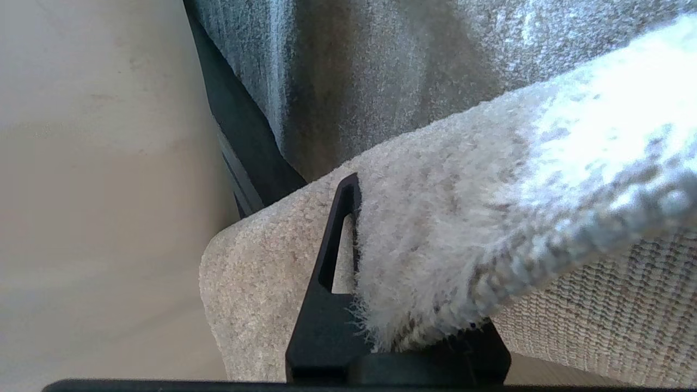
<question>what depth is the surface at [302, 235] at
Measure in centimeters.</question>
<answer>15.6cm</answer>
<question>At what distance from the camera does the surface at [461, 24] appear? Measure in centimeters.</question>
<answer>17.9cm</answer>
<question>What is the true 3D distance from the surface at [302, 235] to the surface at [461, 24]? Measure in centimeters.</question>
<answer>13.4cm</answer>
